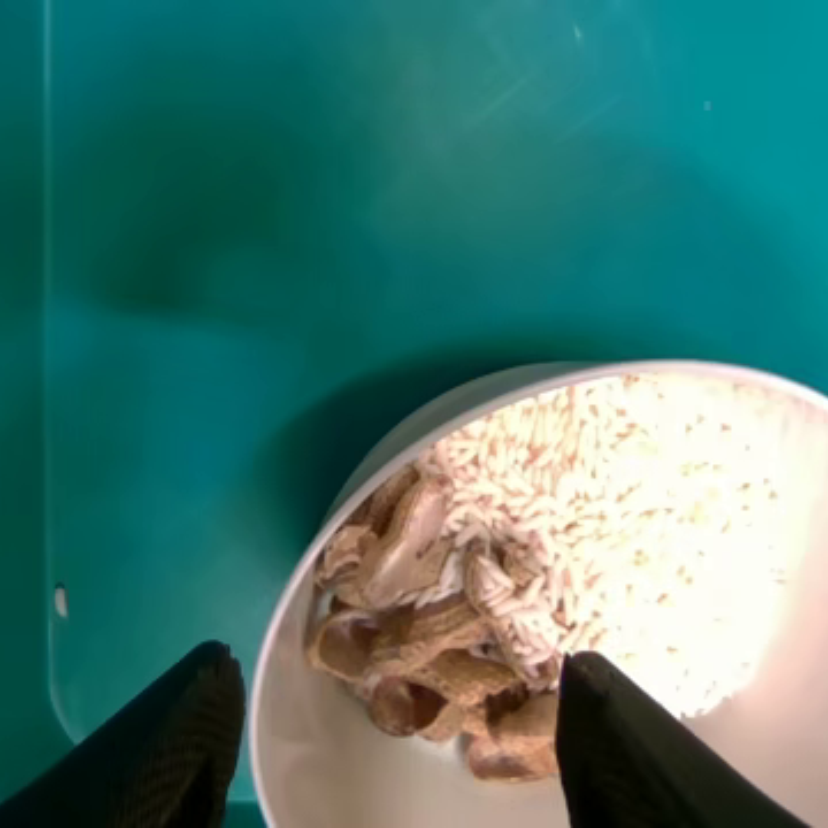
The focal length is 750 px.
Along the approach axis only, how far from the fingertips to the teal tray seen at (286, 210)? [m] Something like 0.068m.
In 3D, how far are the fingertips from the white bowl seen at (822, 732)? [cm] The white bowl seen at (822, 732) is 9.8cm away.
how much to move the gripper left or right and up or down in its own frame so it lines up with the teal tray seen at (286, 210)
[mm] The gripper should go 20mm left and 46mm up.
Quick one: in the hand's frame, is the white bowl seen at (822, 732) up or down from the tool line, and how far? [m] Shift 0.045m down.
